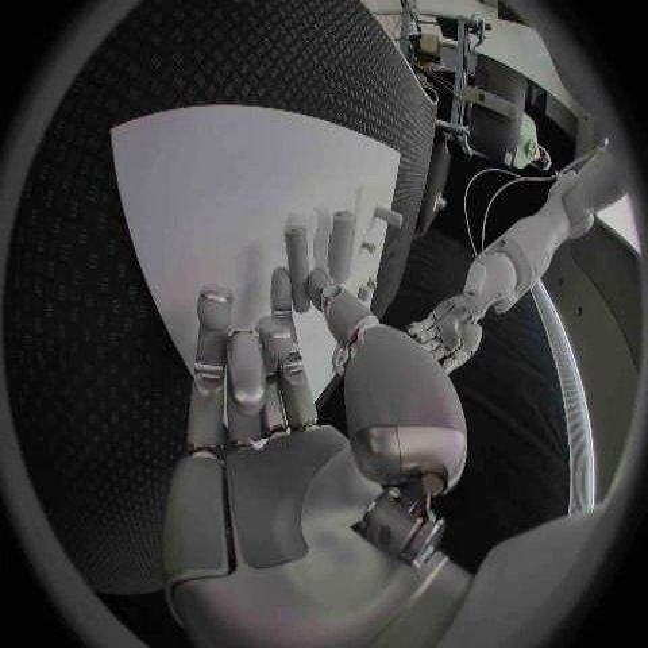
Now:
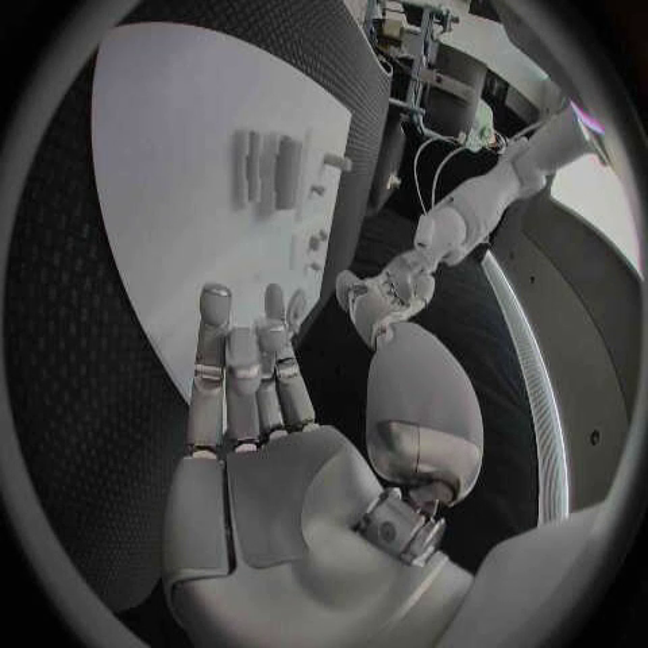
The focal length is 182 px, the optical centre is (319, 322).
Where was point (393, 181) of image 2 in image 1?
[439, 202]
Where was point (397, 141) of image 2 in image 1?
[442, 160]
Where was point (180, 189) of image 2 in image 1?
[237, 285]
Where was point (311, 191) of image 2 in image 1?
[361, 248]
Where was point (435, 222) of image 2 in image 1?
[486, 270]
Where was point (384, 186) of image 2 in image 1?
[429, 208]
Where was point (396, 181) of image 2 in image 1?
[441, 202]
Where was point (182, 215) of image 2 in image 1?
[241, 306]
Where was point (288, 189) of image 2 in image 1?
[341, 267]
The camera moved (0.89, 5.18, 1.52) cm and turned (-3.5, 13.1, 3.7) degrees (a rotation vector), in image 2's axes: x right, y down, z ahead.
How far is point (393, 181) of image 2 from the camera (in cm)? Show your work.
In image 1: (439, 202)
Lens distortion: too large to triangulate
Depth by eye: about 132.8 cm
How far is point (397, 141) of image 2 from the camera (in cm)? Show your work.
In image 1: (442, 160)
Lens distortion: too large to triangulate
Depth by eye: about 112.0 cm
